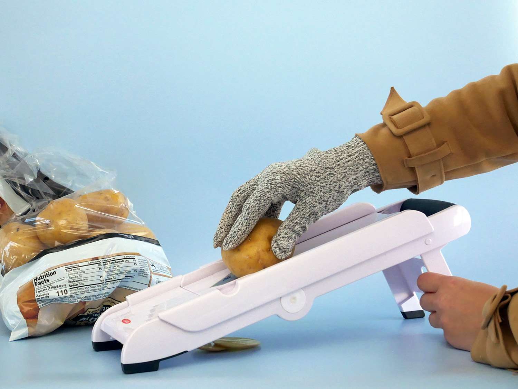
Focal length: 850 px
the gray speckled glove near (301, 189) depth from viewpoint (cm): 84
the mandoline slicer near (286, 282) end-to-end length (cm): 38
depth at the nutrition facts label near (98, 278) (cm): 97
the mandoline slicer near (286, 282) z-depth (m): 0.80
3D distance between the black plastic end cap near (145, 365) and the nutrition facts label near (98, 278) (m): 0.22
